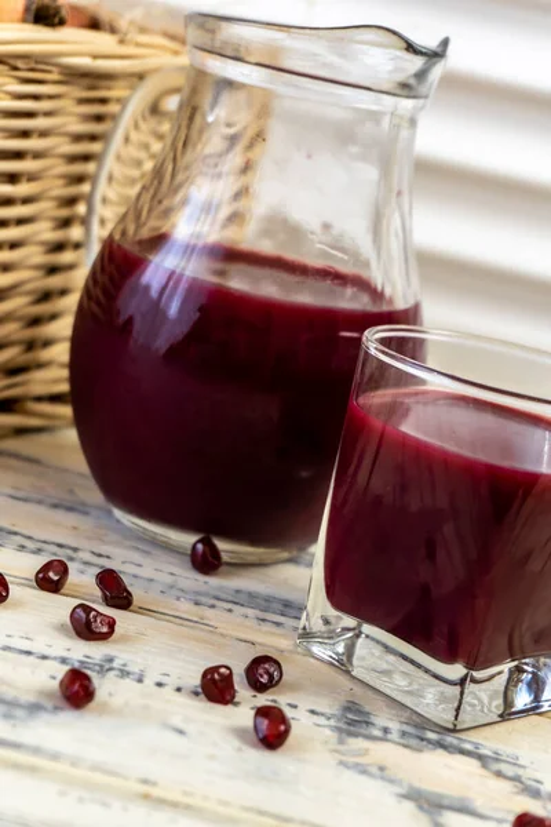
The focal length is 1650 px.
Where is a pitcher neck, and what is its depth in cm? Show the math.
Pixel: (317, 58)
Endpoints: (188, 42), (438, 72)
Size in pixels = sqrt((438 - 188)**2 + (72 - 42)**2) = 252 px
Physical size ~ 7.2 cm
Distance = focal length * physical size / size in pixels = 1650 * 7.2 / 252 = 47.1 cm
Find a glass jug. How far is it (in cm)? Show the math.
Pixel: (252, 284)
Endpoints: (170, 545), (331, 32)
Size in pixels = sqrt((331 - 170)**2 + (545 - 32)**2) = 538 px
Physical size ~ 15.9 cm
Distance = focal length * physical size / size in pixels = 1650 * 15.9 / 538 = 48.8 cm
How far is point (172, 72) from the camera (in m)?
0.54
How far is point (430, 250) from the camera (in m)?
0.69
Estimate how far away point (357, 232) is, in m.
0.50
